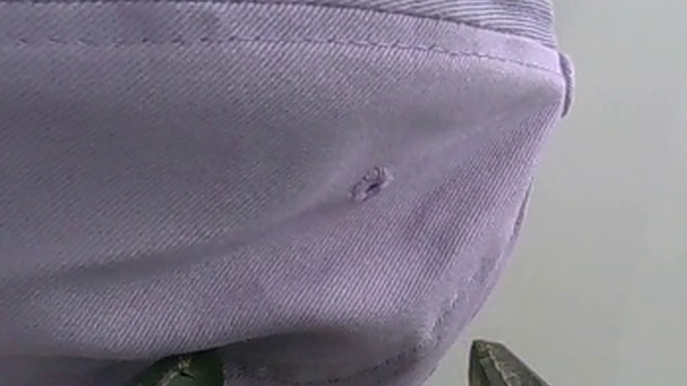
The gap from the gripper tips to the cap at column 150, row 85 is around 2.5 inches.
